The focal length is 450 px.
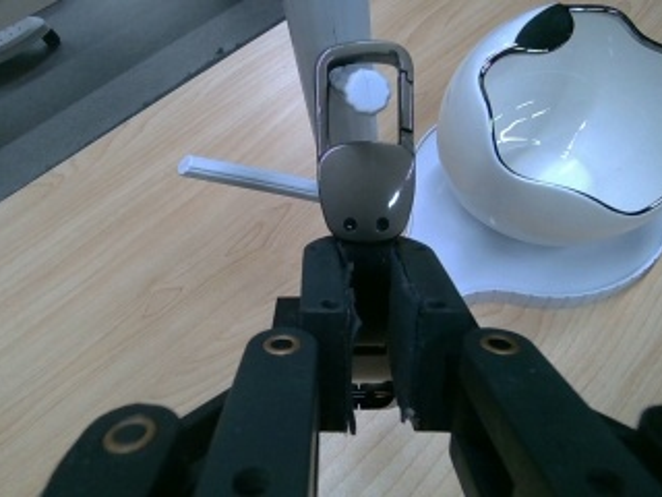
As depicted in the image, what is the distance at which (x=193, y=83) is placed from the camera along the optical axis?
1.385ft

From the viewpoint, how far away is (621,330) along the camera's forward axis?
0.856 feet

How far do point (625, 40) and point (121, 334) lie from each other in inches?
13.95

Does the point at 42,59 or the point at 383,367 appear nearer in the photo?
the point at 383,367

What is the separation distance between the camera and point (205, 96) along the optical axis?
1.348ft

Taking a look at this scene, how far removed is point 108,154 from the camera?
0.385 meters

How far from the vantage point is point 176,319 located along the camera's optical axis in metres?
0.294

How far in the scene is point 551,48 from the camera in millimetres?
224

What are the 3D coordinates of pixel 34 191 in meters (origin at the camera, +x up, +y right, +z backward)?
(0.048, -0.252, -0.371)

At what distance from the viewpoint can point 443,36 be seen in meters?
0.416

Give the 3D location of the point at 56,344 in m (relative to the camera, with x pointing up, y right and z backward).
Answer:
(-0.065, -0.184, -0.294)

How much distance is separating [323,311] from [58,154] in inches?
56.33

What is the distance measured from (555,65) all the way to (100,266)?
33.3cm

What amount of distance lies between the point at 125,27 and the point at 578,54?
1678 millimetres

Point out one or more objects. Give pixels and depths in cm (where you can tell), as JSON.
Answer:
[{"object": "silver metal clip", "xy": [367, 172], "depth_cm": 11.3}, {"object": "white peg", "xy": [365, 88]}]

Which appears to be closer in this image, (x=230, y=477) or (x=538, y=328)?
(x=230, y=477)

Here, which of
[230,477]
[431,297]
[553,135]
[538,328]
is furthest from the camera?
[553,135]

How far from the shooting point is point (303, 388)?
6.5 cm
